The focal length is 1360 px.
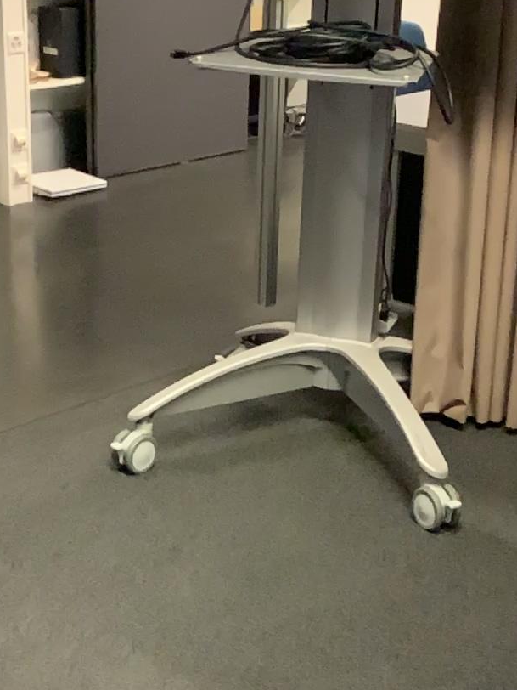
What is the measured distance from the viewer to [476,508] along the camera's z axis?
3.30m

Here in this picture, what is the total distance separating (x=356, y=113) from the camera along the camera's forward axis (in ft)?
11.1

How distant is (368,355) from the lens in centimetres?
349

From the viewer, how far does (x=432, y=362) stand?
12.2 ft

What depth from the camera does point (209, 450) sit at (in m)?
3.51

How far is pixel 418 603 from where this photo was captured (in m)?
2.86

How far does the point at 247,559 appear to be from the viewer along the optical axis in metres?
3.00

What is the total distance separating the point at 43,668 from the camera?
2.58 metres

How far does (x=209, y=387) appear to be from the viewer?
3.53 m
